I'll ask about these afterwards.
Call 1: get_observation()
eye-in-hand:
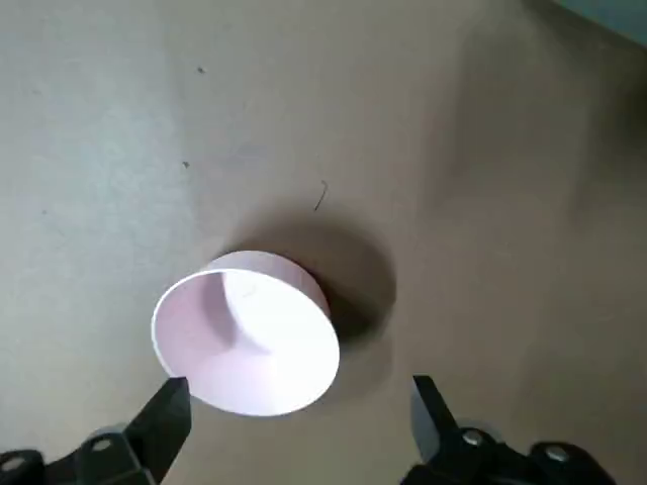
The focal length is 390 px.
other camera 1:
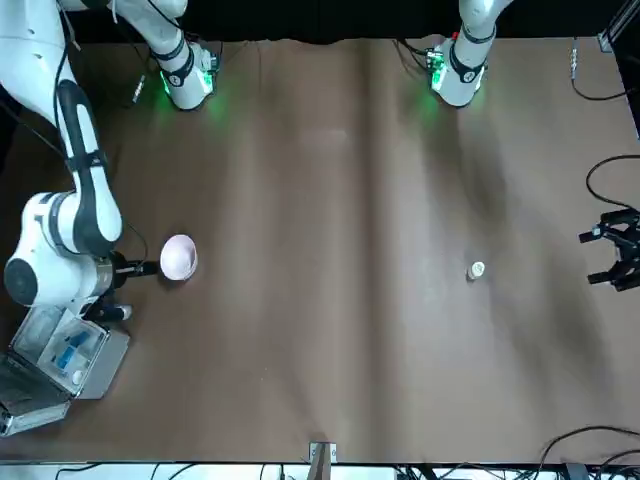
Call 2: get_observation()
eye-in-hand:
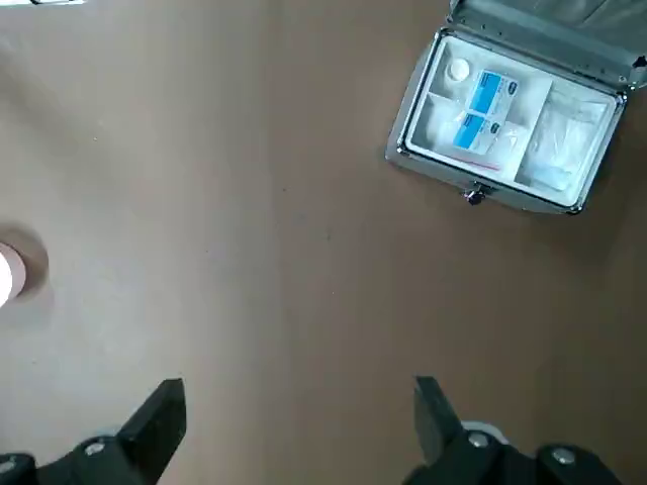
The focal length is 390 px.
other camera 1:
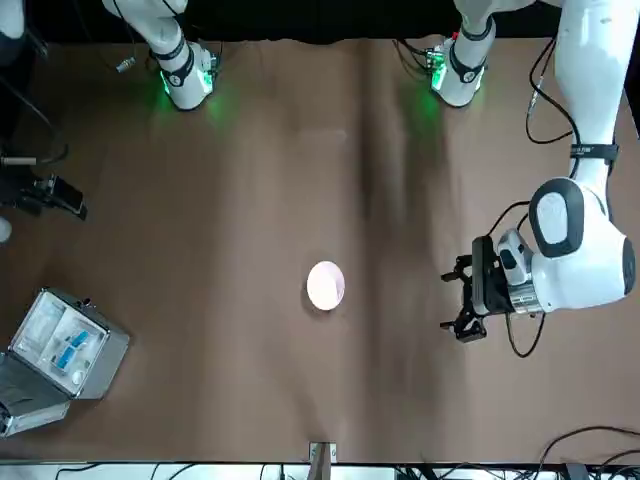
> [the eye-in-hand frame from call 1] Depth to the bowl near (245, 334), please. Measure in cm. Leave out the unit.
30.3
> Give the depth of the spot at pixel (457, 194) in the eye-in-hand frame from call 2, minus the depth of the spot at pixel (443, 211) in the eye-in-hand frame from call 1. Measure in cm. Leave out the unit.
36.1
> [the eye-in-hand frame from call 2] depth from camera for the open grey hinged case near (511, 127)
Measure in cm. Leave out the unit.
48.9
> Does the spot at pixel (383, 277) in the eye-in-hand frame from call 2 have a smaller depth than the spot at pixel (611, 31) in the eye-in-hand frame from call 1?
no
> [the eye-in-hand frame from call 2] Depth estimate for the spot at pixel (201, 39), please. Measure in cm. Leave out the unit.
57.5
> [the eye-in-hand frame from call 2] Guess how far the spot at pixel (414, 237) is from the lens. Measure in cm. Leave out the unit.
60.9
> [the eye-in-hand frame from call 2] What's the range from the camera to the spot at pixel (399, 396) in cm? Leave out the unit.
64.0
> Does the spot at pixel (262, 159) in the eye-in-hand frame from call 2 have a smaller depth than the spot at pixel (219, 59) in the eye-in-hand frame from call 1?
no
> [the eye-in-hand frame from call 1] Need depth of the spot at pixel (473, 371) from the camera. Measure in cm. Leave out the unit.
29.5
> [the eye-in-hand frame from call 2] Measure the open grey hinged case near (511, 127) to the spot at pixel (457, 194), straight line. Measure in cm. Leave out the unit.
13.5
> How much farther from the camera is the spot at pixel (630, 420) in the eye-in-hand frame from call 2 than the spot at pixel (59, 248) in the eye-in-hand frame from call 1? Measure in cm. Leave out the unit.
35.8
